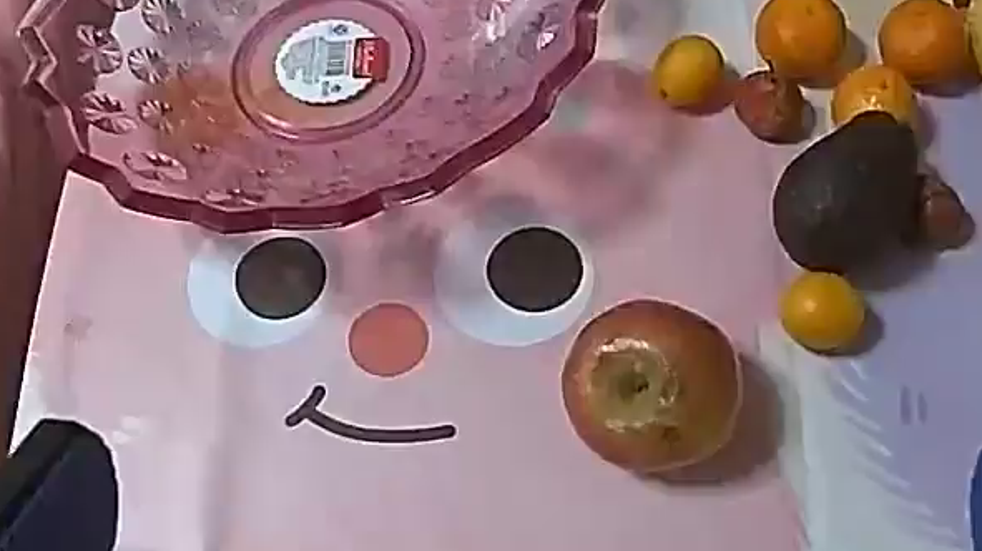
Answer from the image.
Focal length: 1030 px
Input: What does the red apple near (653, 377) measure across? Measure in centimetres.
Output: About 6.6cm across.
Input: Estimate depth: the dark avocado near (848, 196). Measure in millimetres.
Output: Close to 407mm.
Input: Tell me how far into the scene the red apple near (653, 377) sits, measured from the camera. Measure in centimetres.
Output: The red apple near (653, 377) sits about 36.2cm away.
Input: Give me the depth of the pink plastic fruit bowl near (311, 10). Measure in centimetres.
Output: Roughly 53.6cm from the viewpoint.
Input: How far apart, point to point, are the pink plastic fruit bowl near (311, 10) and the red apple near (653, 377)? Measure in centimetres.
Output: That's roughly 28.4cm.
